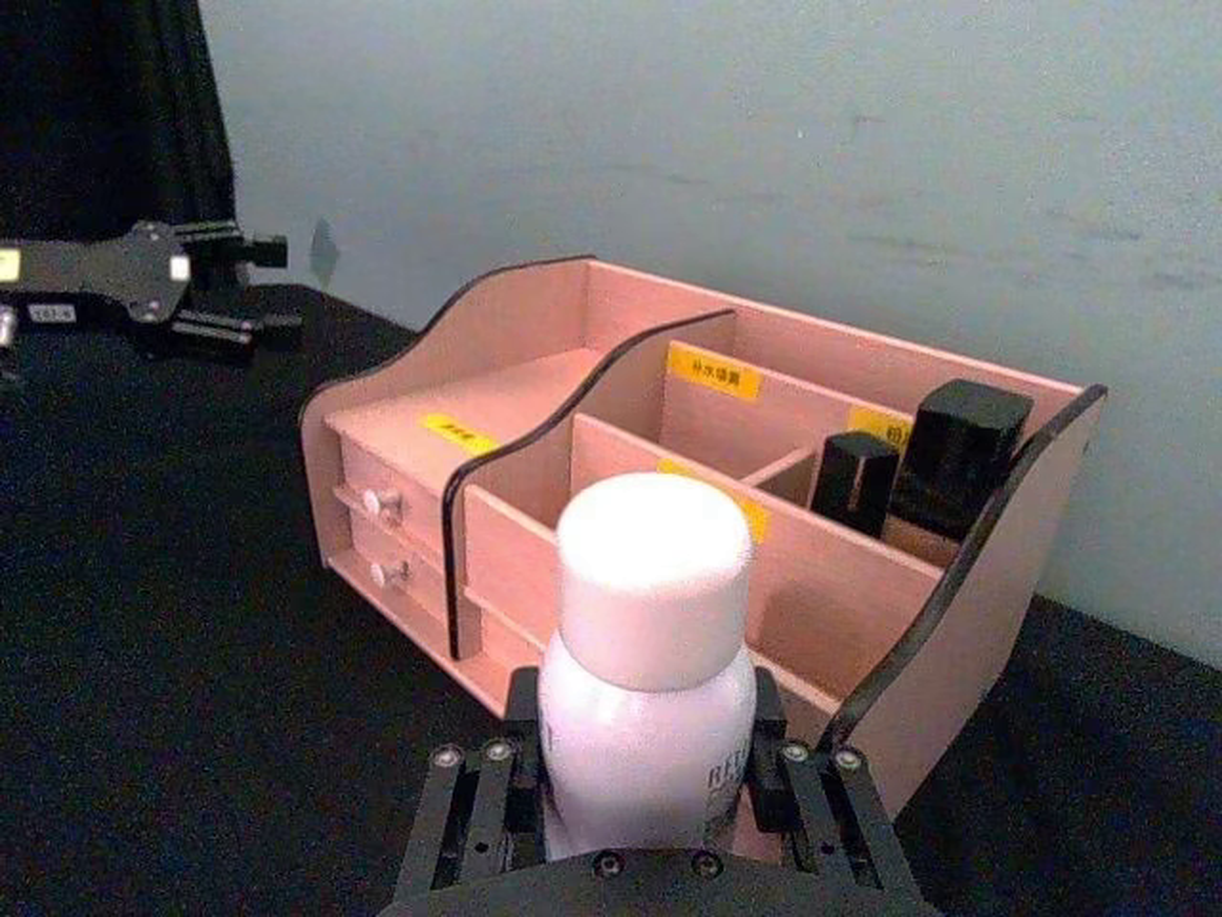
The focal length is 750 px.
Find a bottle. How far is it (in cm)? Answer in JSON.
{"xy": [646, 677], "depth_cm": 12.3}
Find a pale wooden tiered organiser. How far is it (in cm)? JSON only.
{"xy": [850, 644], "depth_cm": 25.0}
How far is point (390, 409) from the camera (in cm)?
36.5
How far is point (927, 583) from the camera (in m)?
0.223
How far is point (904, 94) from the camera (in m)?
0.379
